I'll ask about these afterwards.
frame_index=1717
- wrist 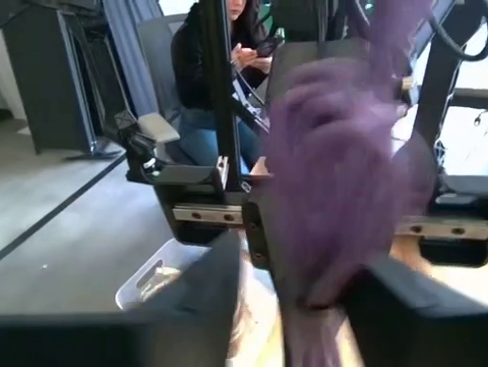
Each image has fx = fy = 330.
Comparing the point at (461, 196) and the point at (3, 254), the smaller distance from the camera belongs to the point at (461, 196).
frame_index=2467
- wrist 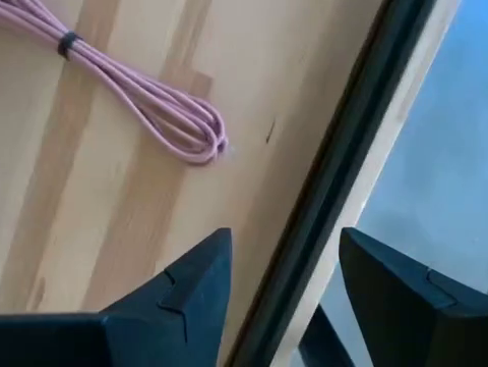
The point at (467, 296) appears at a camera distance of 6 centimeters.
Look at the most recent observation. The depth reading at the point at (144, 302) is 6 centimeters.
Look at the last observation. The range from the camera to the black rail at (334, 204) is 19 centimeters.
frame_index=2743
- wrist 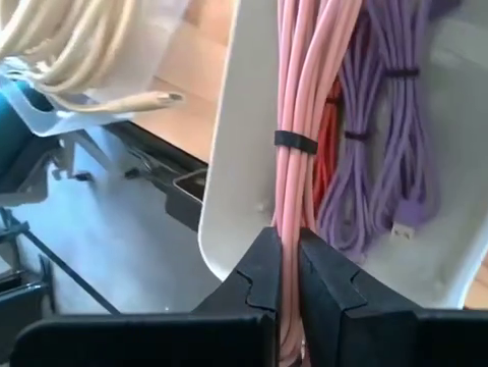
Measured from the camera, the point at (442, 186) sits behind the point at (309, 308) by 11 centimeters.
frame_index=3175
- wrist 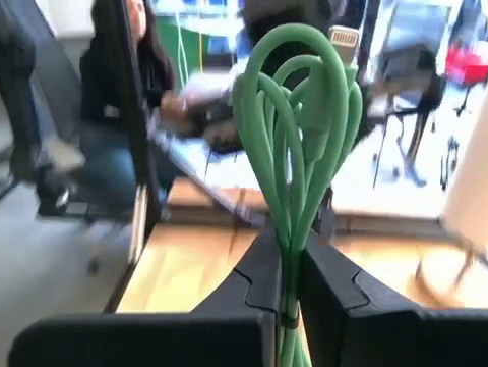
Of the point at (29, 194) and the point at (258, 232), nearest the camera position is the point at (258, 232).
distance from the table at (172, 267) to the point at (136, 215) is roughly 14 centimeters
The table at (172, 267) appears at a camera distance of 69 centimeters.
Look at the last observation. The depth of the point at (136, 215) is 73 centimeters.
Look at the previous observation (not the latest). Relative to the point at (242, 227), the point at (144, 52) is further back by 9 centimeters.
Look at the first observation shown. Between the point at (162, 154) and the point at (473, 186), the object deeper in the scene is the point at (162, 154).
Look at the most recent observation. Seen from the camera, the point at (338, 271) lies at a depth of 7 centimeters.
